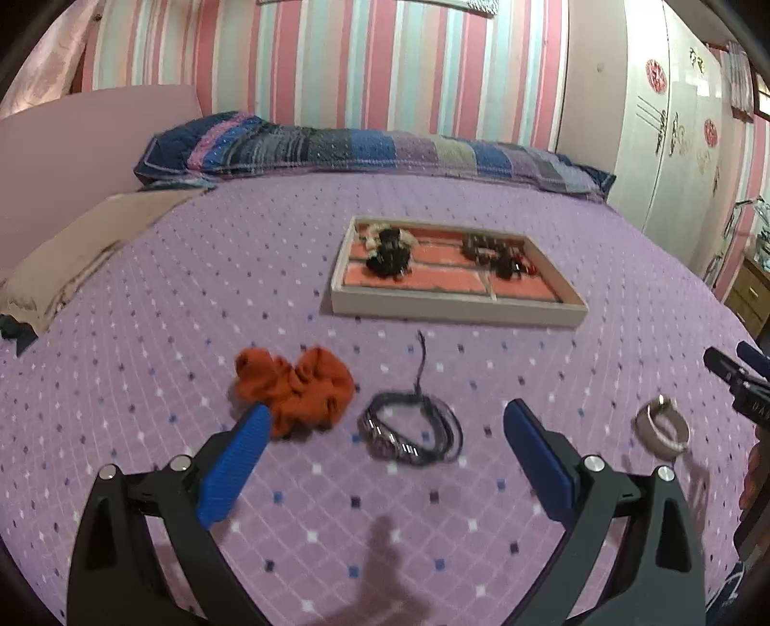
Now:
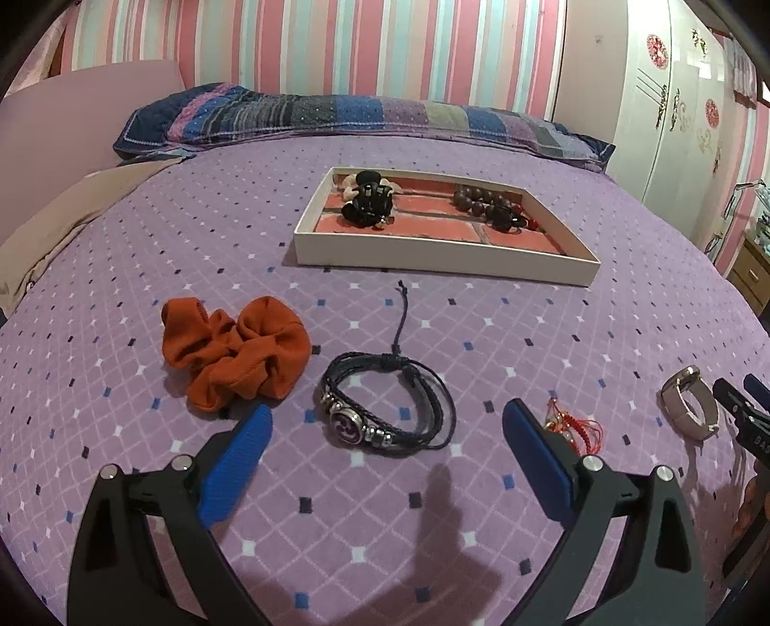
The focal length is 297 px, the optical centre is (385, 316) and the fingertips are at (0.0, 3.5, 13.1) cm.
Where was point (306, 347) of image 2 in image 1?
[351, 387]
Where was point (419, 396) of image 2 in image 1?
[436, 424]
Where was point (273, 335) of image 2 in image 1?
[328, 379]
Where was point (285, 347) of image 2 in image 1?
[337, 388]
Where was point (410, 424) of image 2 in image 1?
[430, 444]
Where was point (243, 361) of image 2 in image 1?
[310, 401]
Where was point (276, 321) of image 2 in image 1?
[327, 367]
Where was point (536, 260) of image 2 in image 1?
[532, 310]
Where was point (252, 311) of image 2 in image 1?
[308, 359]
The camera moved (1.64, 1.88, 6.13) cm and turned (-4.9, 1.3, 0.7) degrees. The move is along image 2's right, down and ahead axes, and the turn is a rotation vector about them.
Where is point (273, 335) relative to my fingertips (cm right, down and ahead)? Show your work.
Same point in image 1: (328, 379)
Lens distortion: too large to triangulate
Estimated depth ≈ 16.4 cm
Right of the camera ≈ -6.5 cm
Down from the camera ≈ 1.1 cm
Offset = (right, down, depth) − fingertips = (-6.5, 1.1, 16.4) − (0.0, 3.5, 13.1) = (-6.5, -2.4, 3.3) cm
Between the fingers? no
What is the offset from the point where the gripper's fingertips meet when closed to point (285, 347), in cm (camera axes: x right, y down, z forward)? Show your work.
Same point in image 1: (337, 388)
Lens distortion: small
Without the rotation = (337, 388) rotated by (4.9, -1.3, -0.7) degrees = (332, 362)
Shift in x = 332 − 285 = 47 px
Pixels from centre = 332 − 385 = -53 px
Depth = (focal length × move right − pixels from centre × move ahead) / shift = (297 × 1.64 − (-53) × 6.13) / 47 = (487.08 − (-324.89)) / 47 = 811.97 / 47 = 17.3 cm
Right of the camera ≈ -6.1 cm
Down from the camera ≈ 1.9 cm
Offset = (right, down, depth) − fingertips = (-6.1, 1.9, 17.3) − (0.0, 3.5, 13.1) = (-6.1, -1.6, 4.2) cm
Between the fingers? no
